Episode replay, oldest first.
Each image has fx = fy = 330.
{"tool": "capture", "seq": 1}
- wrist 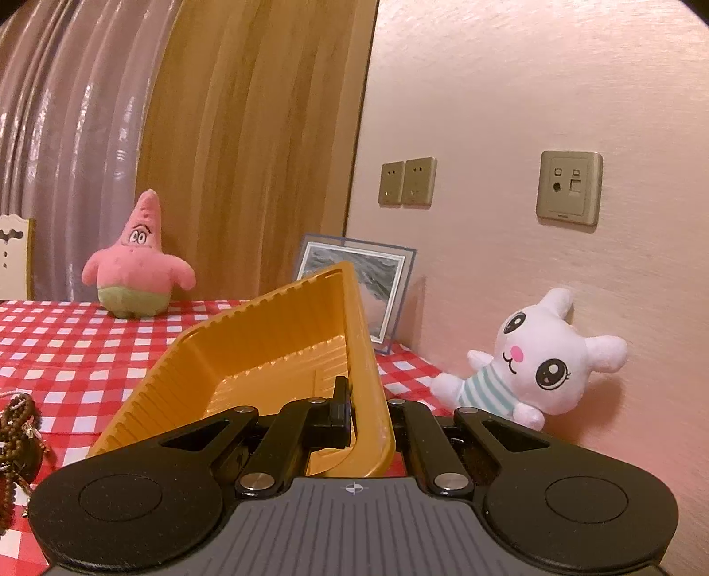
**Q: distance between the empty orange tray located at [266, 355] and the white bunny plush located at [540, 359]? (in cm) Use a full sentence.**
The empty orange tray located at [266, 355] and the white bunny plush located at [540, 359] are 26 centimetres apart.

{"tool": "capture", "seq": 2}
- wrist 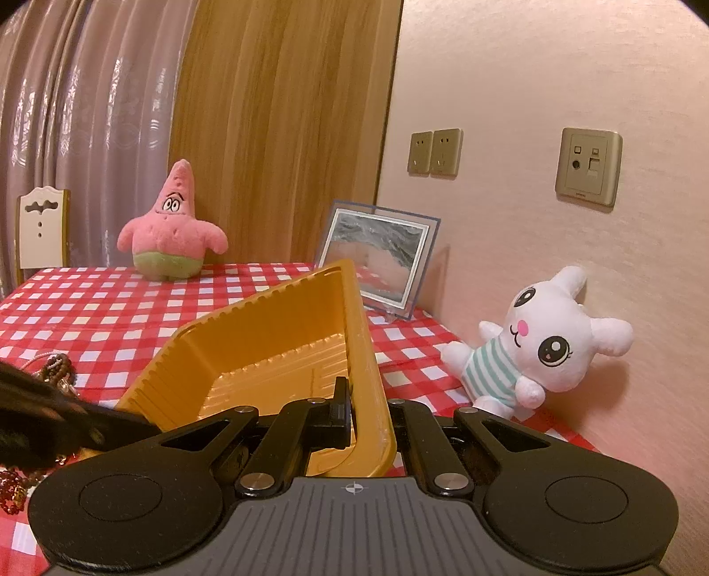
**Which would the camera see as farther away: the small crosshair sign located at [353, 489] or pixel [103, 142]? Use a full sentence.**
Of the small crosshair sign located at [353, 489] and pixel [103, 142], the more distant from the viewpoint is pixel [103, 142].

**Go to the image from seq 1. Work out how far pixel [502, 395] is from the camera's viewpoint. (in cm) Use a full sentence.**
The z-distance from the camera to pixel [502, 395] is 28 centimetres.

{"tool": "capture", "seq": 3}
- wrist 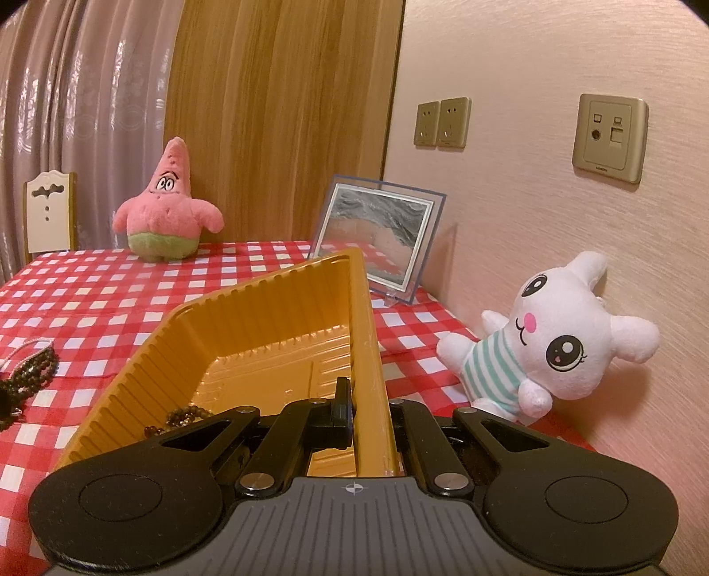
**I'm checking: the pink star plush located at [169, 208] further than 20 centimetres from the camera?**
Yes

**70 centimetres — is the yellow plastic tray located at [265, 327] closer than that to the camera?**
Yes

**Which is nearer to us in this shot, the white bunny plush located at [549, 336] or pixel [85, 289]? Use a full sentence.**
Of the white bunny plush located at [549, 336] and pixel [85, 289], the shallower in depth is the white bunny plush located at [549, 336].

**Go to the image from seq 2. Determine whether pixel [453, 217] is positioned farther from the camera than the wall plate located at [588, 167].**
Yes

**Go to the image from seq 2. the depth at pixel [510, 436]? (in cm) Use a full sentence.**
Pixel [510, 436] lies at roughly 7 centimetres from the camera.

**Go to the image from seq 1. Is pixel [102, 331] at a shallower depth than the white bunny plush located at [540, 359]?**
No

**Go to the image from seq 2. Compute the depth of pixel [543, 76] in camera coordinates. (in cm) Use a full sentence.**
The scene depth at pixel [543, 76] is 31 centimetres.

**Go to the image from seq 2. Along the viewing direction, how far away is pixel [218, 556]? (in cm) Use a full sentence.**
Pixel [218, 556] sits 3 centimetres from the camera.

